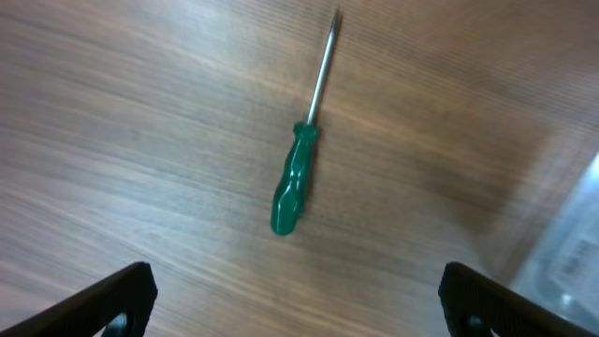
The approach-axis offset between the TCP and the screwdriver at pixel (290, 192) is 3.5 in.
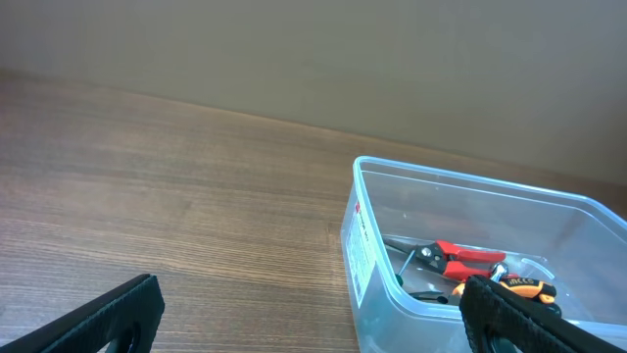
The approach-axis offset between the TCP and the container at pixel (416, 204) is 9.7 in.
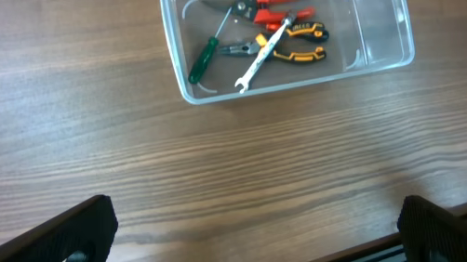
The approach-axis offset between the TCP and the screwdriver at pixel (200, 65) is 13.4 in.
